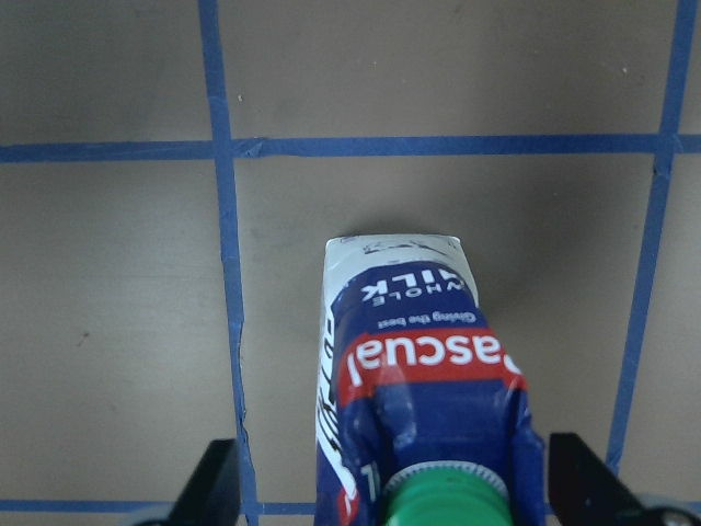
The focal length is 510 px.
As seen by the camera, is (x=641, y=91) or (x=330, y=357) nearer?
(x=330, y=357)

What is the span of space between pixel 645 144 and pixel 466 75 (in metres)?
0.102

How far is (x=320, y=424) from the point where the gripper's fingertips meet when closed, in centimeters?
4.3

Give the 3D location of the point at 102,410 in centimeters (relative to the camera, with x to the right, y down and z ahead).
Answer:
(-15.9, 9.4, 32.4)

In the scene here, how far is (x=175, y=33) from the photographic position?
10.09 inches

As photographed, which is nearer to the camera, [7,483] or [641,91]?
[641,91]

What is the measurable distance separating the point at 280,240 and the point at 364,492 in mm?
191

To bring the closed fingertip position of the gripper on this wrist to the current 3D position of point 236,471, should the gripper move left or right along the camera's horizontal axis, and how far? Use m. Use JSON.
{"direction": "left", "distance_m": 0.044}

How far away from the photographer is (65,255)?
0.293 meters

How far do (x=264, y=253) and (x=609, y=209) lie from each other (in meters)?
0.193

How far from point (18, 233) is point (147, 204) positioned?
3.10 inches

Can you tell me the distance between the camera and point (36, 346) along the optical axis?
1.021 feet

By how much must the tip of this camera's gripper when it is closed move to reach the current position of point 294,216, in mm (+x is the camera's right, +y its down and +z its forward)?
(-44, -84, 123)

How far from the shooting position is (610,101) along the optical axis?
26.2 centimetres

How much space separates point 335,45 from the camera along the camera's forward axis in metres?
0.256

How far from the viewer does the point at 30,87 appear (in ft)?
0.870

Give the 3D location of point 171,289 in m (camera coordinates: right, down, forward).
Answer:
(-0.106, 0.016, 0.298)

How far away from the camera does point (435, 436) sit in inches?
4.65

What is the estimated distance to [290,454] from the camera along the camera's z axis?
13.04 inches

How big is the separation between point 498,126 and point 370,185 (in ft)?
0.241

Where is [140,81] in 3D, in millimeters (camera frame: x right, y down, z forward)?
(-110, -94, 264)

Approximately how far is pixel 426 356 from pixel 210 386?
8.83 inches

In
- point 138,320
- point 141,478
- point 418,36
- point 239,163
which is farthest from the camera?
point 141,478

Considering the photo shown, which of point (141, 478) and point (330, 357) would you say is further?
point (141, 478)

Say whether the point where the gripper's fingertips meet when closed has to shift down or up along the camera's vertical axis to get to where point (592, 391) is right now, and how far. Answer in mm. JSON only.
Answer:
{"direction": "down", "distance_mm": 21}

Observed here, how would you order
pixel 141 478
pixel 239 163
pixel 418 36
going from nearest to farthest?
pixel 418 36, pixel 239 163, pixel 141 478

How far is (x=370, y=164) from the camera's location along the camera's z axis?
274 mm
